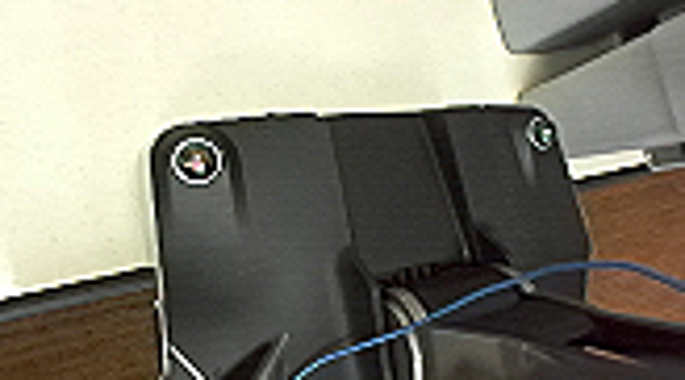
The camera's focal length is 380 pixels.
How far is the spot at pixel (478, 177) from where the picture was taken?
569 millimeters
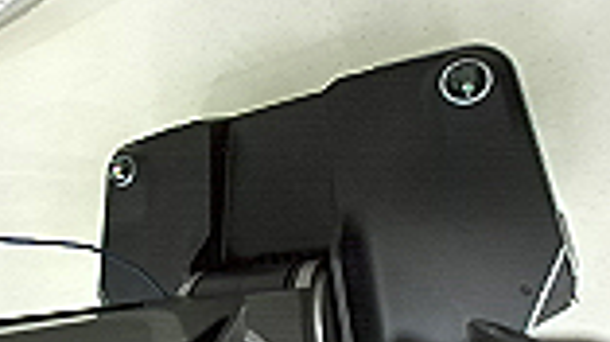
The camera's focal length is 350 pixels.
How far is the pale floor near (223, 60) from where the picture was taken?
888 millimeters
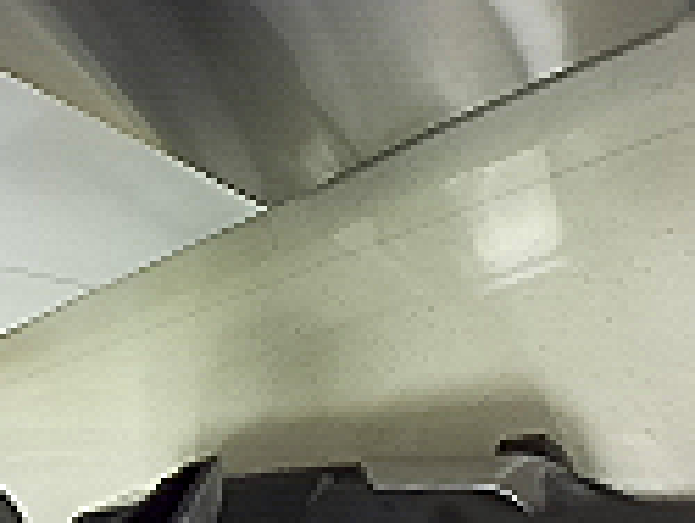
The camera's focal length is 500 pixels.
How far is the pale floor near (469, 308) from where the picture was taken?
772 millimeters
